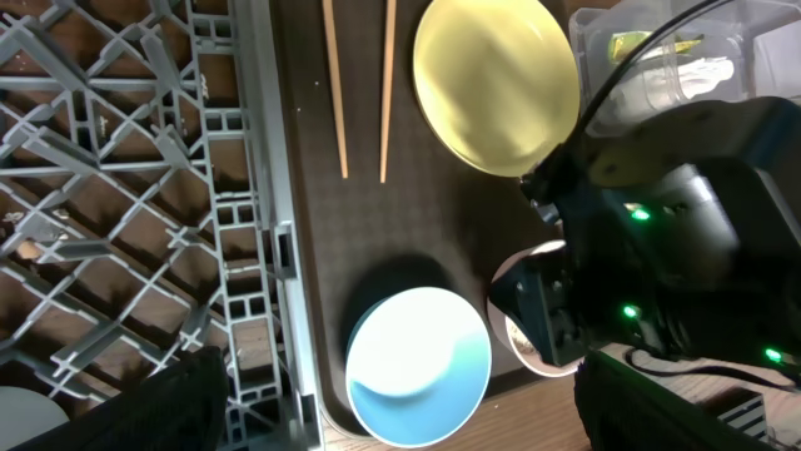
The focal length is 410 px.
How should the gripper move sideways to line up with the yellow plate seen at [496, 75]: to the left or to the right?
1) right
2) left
1) right
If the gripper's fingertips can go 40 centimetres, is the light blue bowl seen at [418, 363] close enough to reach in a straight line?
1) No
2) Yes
2) Yes
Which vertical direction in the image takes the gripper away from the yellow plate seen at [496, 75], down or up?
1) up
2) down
2) down
